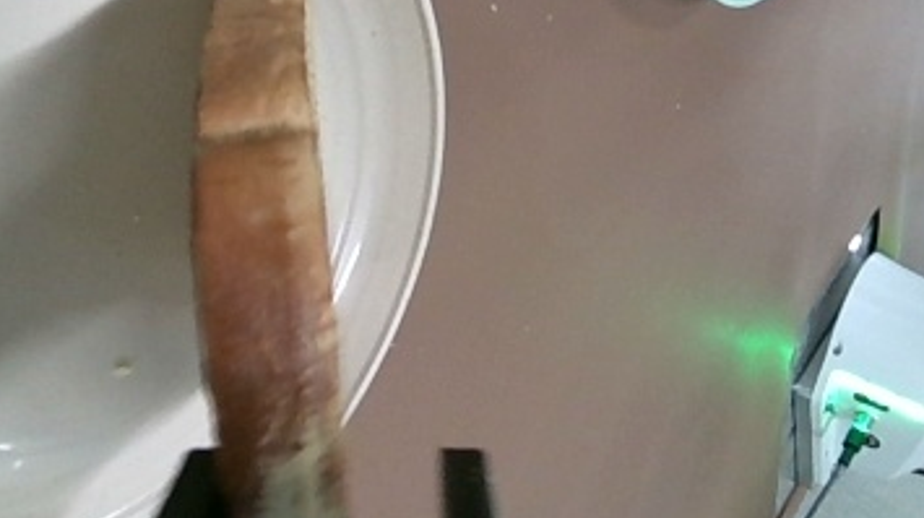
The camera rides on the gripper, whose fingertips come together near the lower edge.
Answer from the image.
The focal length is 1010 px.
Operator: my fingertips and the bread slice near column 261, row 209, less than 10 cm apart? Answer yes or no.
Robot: Yes.
